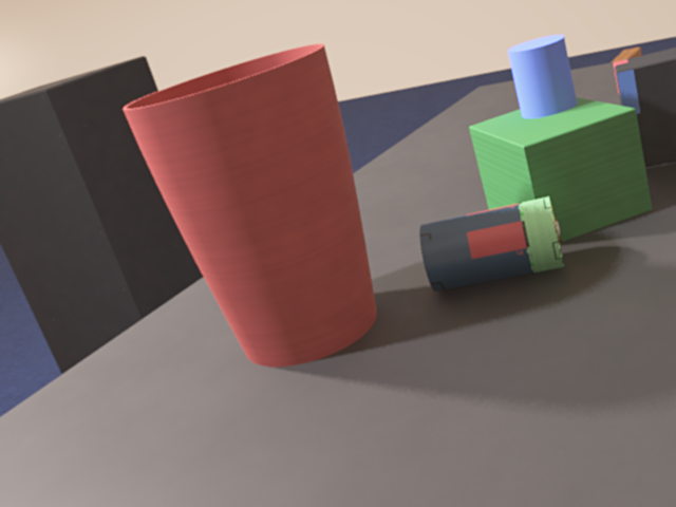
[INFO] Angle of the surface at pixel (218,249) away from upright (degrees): 6°
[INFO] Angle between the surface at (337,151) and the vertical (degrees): 5°
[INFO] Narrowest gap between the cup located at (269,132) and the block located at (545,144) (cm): 8.4 cm
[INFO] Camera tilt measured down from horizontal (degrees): 19°
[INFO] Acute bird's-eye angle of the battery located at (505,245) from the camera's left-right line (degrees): 11°
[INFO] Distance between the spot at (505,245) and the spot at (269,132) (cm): 11.9 cm
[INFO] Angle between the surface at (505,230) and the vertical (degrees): 40°
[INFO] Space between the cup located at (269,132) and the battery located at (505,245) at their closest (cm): 2.5 cm
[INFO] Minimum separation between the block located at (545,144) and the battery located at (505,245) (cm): 0.8 cm
